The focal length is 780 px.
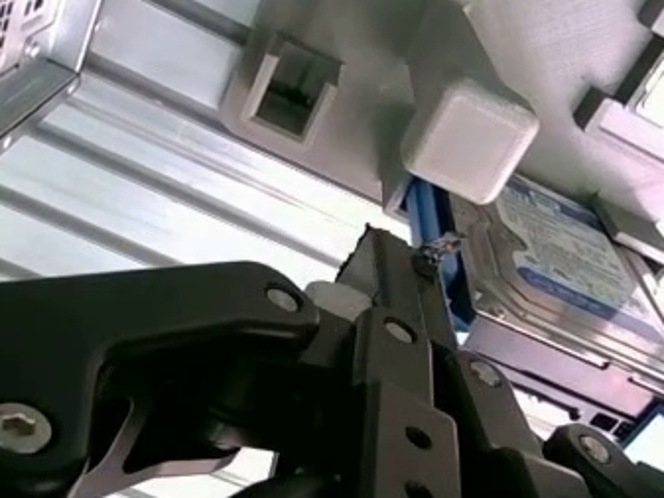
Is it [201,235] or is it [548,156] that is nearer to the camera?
[548,156]

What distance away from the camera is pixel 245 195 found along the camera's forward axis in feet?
1.240

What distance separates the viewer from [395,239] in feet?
0.536

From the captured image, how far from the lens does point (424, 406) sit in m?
0.100

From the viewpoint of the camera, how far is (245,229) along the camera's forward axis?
0.385 meters

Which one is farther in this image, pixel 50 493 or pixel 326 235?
pixel 326 235

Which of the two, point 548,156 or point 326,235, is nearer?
point 548,156

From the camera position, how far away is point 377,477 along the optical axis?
81mm

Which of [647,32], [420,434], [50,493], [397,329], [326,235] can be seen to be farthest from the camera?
[326,235]

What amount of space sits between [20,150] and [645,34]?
0.927ft

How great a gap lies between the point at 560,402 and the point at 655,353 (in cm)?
3.9

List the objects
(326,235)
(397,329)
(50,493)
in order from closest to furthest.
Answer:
(50,493), (397,329), (326,235)

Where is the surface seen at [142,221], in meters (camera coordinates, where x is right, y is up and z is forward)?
(-0.093, 0.013, 0.385)

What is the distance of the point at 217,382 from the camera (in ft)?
0.360

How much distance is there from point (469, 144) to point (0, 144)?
0.536 ft

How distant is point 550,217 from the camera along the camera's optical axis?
32.2cm

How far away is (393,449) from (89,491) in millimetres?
38

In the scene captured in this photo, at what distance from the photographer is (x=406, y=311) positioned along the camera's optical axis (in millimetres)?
136

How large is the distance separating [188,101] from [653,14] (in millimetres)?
199

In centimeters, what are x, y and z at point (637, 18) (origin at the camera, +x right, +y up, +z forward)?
(12.6, 9.5, 33.1)

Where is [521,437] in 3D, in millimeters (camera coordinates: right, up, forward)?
(28, -28, 112)

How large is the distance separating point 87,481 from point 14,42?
241 mm

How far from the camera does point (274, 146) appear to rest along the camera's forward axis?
36.3 centimetres
